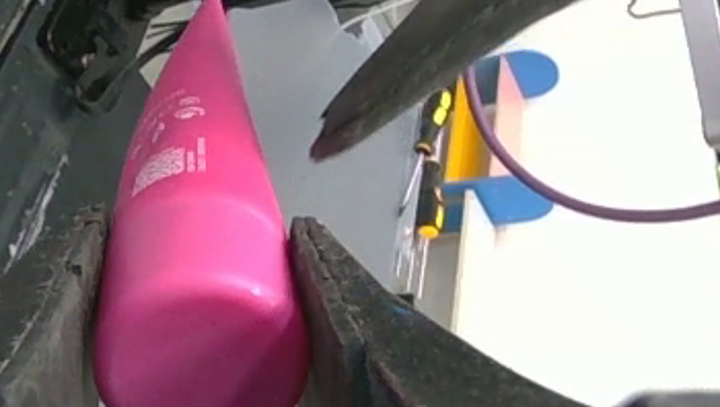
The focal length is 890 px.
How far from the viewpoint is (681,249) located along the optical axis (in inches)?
108.82

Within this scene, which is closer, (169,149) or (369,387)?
(369,387)

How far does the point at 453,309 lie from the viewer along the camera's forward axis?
273.3 centimetres

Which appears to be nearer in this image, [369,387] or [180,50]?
[369,387]

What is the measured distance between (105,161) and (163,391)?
450mm

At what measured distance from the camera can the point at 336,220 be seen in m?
0.834

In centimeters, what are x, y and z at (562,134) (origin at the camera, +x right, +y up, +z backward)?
(65.6, 23.6, -309.0)

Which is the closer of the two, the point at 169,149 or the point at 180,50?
the point at 169,149

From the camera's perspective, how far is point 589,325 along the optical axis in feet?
8.965

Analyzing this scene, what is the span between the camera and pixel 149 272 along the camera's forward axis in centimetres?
11.2

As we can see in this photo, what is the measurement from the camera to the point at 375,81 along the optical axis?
150 millimetres

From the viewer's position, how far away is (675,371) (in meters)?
2.609

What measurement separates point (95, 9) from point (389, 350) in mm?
496

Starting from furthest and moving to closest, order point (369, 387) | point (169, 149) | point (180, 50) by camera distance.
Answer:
point (180, 50), point (169, 149), point (369, 387)

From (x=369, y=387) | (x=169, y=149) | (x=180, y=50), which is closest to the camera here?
(x=369, y=387)

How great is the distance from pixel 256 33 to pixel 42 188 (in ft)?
0.987

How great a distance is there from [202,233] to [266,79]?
25.18 inches

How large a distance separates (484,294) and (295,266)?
2.789 m

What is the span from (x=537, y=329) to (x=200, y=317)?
8.972 feet

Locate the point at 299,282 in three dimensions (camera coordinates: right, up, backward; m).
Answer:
(-0.008, -0.010, -0.121)

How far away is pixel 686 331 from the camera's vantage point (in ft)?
8.691

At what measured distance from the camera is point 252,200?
0.427ft

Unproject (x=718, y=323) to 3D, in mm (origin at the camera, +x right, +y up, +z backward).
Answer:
(954, -316, -2635)
